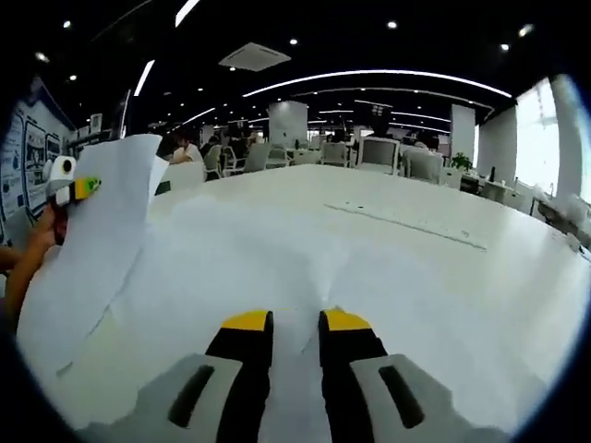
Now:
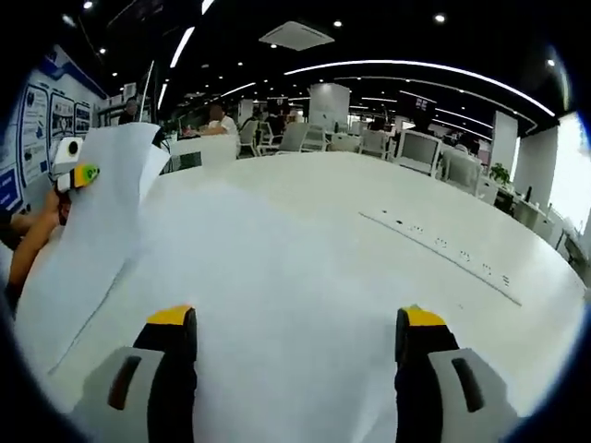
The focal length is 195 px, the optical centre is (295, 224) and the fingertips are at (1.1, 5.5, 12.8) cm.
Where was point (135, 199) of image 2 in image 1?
[142, 204]
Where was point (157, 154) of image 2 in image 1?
[160, 163]
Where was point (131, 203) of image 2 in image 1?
[137, 209]
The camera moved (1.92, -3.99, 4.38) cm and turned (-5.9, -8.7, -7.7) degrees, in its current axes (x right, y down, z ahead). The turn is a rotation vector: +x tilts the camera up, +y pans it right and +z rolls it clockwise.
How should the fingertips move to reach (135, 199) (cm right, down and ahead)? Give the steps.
Same point in image 1: (142, 204)
Lens distortion: too large to triangulate
Estimated depth ≈ 13.8 cm
Right of the camera ≈ -15.3 cm
Down from the camera ≈ -2.3 cm
From the fingertips = (right, down, depth) - fingertips = (-15.3, -2.3, 13.8) - (1.1, 5.5, 12.8) = (-16.4, -7.8, 1.0) cm
Is that point where the fingertips would close? no
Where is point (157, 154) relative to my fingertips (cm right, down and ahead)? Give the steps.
Same point in image 1: (160, 163)
Lens distortion: too large to triangulate
Estimated depth ≈ 15.2 cm
Right of the camera ≈ -14.1 cm
Down from the camera ≈ -7.1 cm
From the fingertips = (right, down, depth) - fingertips = (-14.1, -7.1, 15.2) - (1.1, 5.5, 12.8) = (-15.2, -12.6, 2.4) cm
Is that point where the fingertips would close? no
